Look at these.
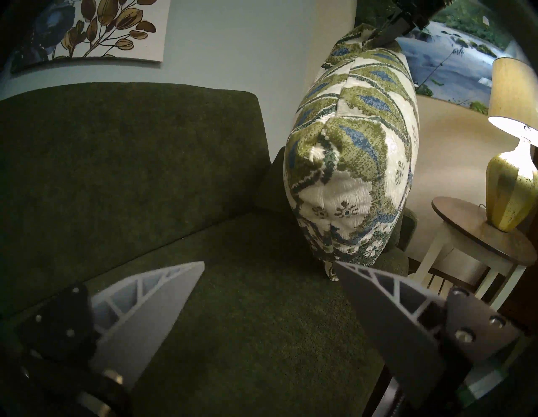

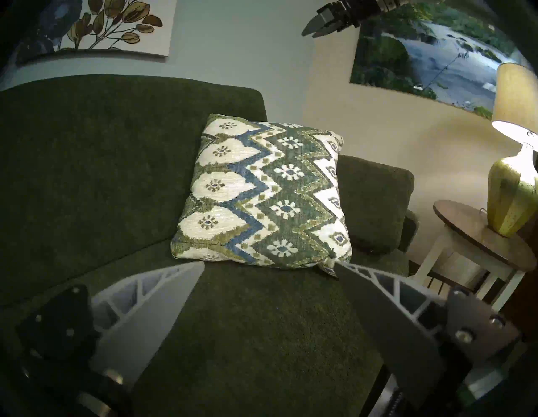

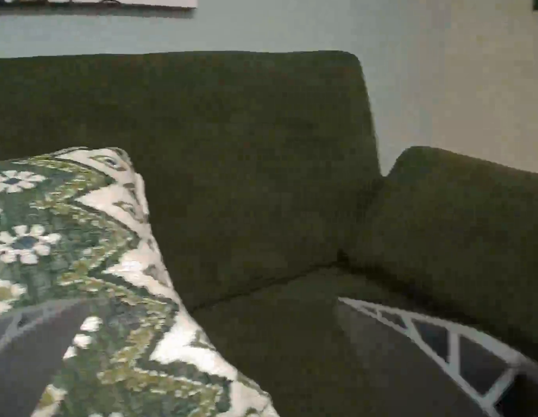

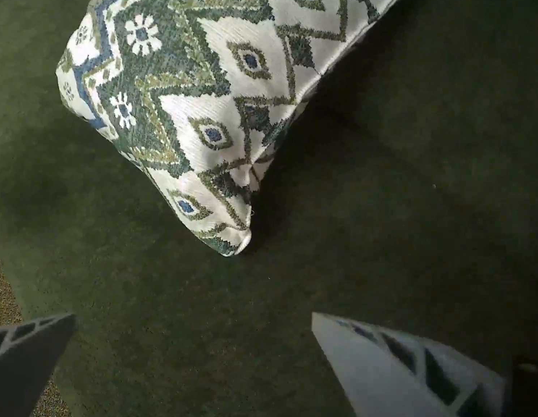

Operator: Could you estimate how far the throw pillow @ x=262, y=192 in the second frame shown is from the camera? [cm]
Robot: ~41.7 cm.
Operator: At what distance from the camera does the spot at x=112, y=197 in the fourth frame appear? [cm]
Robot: ~48.0 cm.
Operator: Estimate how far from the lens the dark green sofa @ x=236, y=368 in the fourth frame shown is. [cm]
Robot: ~37.7 cm.
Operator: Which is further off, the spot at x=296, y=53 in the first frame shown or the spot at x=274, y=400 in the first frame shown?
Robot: The spot at x=296, y=53 in the first frame shown.
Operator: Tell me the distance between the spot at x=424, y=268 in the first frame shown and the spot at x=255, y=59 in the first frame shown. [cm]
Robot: ~141.5 cm.
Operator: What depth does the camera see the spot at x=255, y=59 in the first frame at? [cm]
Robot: ~109.9 cm.
